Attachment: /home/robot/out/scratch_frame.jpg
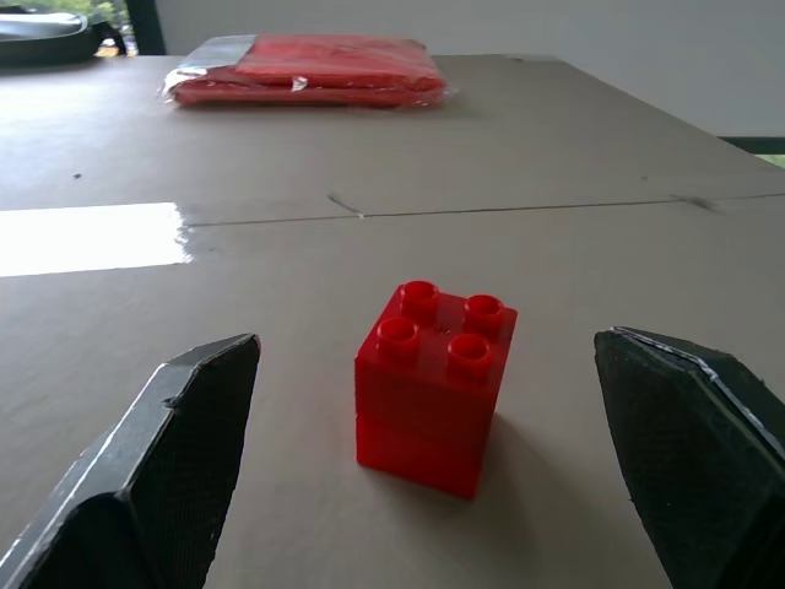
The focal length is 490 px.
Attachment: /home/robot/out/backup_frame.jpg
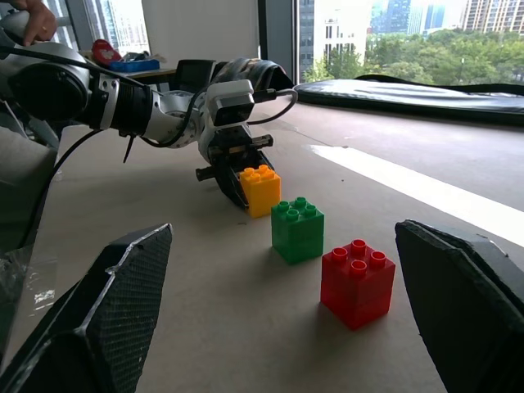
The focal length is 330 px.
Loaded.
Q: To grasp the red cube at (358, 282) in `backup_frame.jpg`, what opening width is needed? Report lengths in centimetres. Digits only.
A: 4.2
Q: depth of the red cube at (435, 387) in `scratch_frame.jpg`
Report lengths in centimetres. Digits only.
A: 10.3
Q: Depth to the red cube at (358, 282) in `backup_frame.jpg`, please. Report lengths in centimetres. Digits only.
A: 17.7
